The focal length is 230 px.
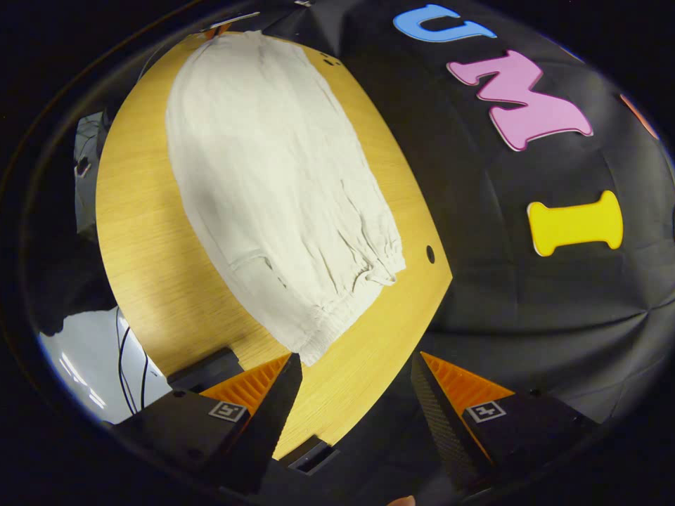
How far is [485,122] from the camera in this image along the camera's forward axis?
1.454 feet

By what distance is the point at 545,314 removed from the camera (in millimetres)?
453

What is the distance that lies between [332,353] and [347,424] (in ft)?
0.399

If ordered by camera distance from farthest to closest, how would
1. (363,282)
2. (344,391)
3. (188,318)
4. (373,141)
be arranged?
(373,141) → (363,282) → (344,391) → (188,318)

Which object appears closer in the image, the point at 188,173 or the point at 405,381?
the point at 188,173

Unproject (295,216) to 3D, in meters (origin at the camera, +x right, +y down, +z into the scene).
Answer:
(-0.050, -0.048, 0.260)

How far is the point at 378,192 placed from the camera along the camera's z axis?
41.6cm

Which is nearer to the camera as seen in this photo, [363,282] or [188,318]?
[188,318]

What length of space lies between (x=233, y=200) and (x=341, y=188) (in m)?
0.182

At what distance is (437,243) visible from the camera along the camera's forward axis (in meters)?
0.660

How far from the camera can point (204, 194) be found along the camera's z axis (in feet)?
0.605

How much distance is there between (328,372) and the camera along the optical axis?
0.226 meters

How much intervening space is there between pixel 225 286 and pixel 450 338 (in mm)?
737

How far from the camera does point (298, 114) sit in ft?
1.017

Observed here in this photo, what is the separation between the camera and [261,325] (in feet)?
0.652

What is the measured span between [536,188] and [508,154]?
0.446ft

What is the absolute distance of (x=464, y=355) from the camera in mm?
571

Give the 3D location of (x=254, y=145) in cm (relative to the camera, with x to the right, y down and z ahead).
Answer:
(-10.4, -14.8, 23.3)

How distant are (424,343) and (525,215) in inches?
23.10

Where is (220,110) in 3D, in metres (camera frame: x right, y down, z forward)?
(-0.151, -0.201, 0.198)

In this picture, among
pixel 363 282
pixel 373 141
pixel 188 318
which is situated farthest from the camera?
pixel 373 141

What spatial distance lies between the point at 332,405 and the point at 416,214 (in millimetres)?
532

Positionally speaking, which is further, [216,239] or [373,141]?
[373,141]
